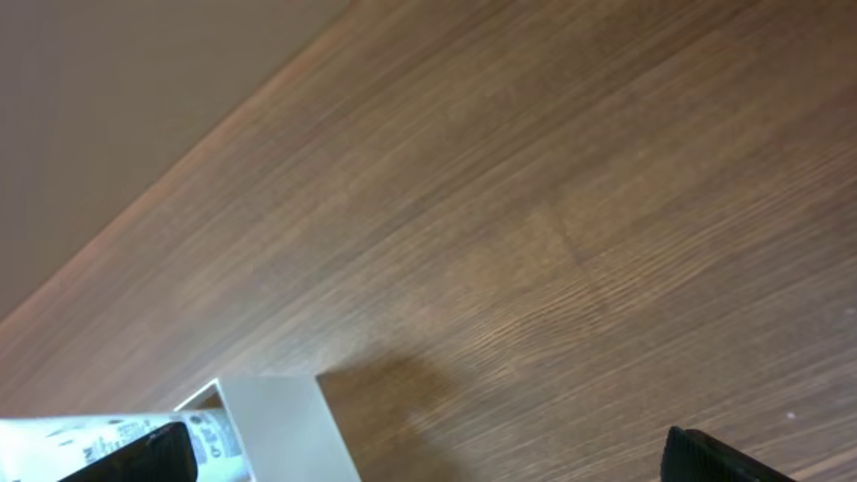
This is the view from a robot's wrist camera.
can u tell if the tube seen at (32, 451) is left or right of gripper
left
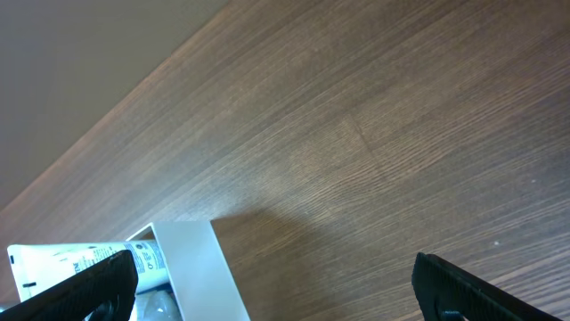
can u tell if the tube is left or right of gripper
left
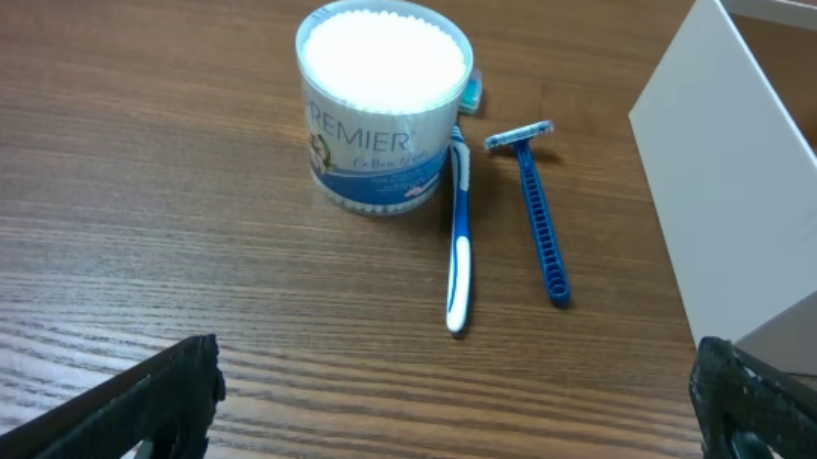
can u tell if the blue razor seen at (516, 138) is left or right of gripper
right
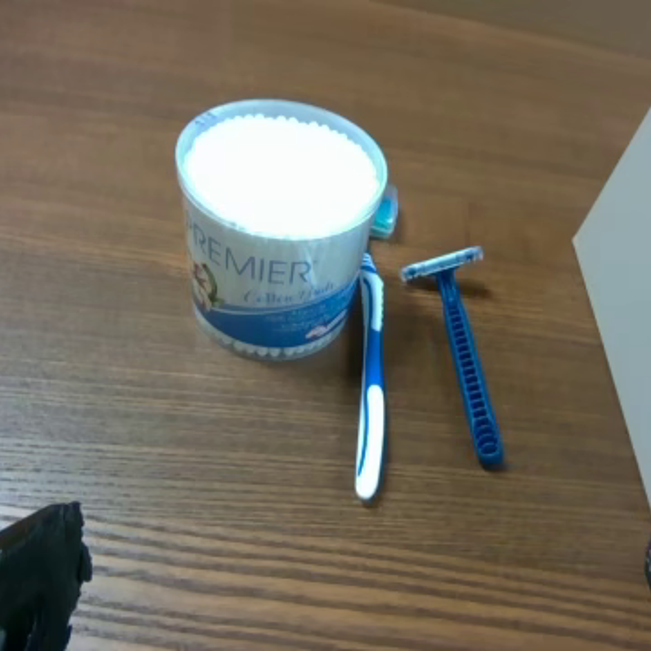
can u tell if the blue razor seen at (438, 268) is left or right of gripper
right
